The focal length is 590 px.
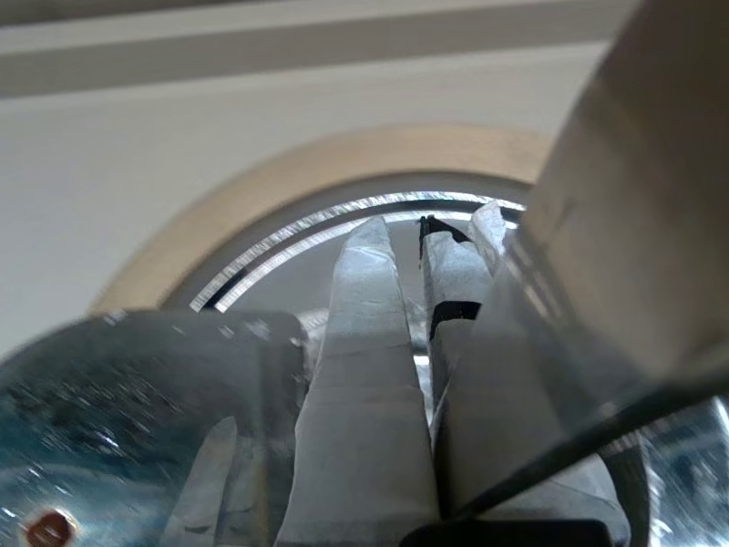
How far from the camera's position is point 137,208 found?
0.24 metres

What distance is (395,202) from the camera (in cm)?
23.2

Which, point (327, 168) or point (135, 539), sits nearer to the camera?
point (135, 539)

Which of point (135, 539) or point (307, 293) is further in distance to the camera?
point (307, 293)

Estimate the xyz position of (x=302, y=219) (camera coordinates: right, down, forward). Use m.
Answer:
(-0.024, -0.021, 0.229)

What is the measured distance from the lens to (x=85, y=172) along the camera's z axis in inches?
9.64

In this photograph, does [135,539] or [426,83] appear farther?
[426,83]

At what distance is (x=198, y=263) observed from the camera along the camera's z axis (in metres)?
0.22

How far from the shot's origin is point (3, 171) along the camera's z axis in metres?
0.24

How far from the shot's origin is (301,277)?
0.732ft

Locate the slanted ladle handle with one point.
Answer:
[688,163]

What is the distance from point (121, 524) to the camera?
0.16 metres

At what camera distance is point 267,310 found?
216 millimetres

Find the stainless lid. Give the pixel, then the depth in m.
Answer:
(697,481), 0.180 m

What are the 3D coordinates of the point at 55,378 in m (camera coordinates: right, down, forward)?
(-0.090, 0.031, 0.170)

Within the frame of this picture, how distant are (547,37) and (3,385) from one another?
24.3cm

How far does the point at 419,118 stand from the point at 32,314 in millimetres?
176

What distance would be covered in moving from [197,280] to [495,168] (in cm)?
12.5

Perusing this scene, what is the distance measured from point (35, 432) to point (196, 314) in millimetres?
57
